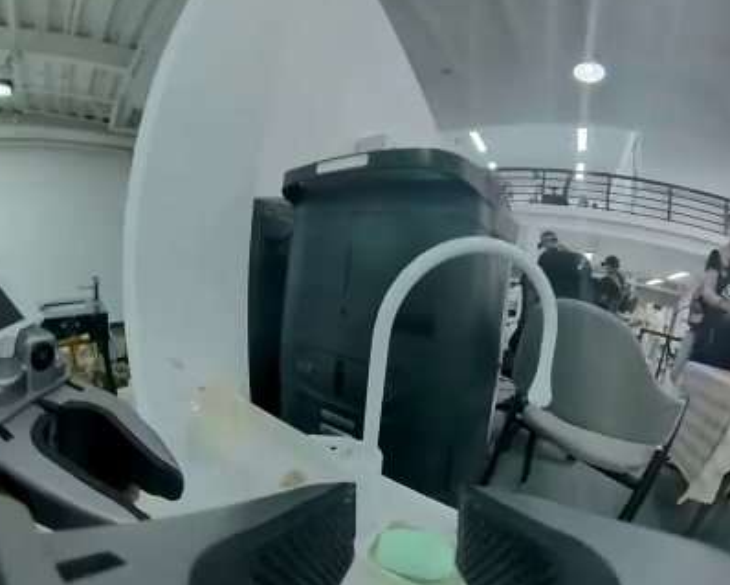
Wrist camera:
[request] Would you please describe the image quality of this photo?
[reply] The photo is somewhat soft and hazy, with muted colours and wide-angle distortion.
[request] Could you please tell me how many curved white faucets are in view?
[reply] There is one curved white faucet.
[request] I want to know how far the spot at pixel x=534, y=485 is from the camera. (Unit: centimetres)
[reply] 87.6 cm.
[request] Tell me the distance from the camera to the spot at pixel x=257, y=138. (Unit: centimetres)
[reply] 61.9 cm.
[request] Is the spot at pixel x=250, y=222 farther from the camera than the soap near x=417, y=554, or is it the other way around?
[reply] The spot at pixel x=250, y=222.
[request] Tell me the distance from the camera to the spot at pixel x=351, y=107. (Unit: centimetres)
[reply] 214.0 cm.
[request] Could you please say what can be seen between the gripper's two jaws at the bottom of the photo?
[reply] A pale green, rounded object that looks like a bar of soap is between the jaws.
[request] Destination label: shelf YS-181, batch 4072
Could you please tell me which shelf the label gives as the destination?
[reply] Shelf YS-181
